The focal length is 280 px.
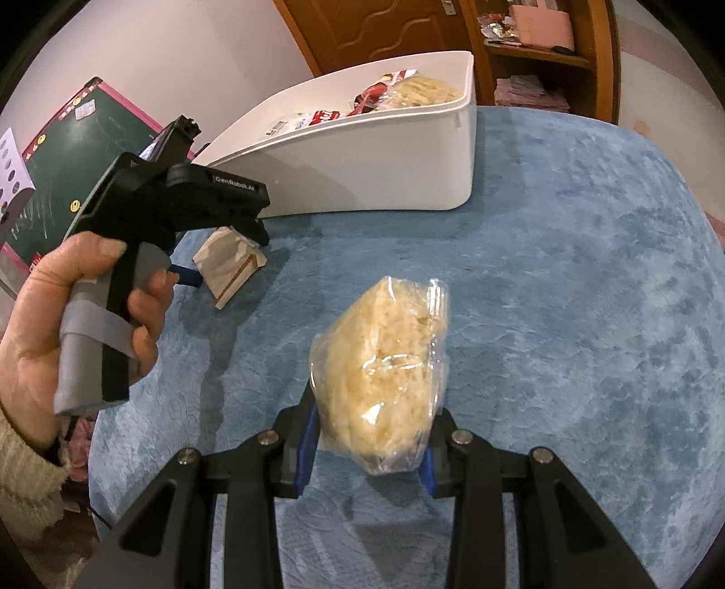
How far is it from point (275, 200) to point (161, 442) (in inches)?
9.51

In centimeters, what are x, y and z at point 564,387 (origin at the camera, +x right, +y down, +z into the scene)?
(9.9, 3.7, 10.7)

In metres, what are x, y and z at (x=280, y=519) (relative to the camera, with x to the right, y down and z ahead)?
(-0.047, 0.117, 0.118)

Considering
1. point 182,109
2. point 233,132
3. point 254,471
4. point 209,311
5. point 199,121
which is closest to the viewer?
point 254,471

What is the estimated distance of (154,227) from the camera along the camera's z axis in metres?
0.124

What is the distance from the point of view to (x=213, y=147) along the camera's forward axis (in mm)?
277

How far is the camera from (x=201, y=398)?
0.180 m

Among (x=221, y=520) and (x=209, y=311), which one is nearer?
(x=221, y=520)

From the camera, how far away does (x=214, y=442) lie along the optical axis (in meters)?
0.157

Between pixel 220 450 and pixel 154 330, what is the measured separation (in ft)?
0.300

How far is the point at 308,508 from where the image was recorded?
119mm

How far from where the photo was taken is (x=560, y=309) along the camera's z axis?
126 millimetres

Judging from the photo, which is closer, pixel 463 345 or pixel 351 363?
pixel 351 363

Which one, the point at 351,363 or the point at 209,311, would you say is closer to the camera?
the point at 351,363

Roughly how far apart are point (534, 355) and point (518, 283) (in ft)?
0.149

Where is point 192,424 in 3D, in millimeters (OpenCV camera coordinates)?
(-131, 86, 170)

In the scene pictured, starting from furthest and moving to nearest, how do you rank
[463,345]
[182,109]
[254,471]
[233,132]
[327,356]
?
[182,109] → [233,132] → [463,345] → [327,356] → [254,471]

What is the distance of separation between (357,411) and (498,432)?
0.237ft

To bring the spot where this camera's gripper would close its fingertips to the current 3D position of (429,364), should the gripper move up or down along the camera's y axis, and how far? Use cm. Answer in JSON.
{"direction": "up", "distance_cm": 1.8}

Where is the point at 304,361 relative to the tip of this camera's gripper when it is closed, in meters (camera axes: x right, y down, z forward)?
(-0.037, -0.006, 0.037)

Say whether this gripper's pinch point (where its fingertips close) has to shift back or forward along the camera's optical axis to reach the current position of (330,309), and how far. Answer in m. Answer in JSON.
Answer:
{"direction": "forward", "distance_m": 0.051}

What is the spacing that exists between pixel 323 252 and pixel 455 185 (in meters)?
0.110

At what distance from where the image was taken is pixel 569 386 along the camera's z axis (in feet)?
0.348

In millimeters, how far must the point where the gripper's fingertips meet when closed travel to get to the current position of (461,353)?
52

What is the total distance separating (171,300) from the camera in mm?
137

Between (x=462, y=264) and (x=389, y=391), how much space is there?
0.106 m

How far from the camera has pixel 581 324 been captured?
11.8cm
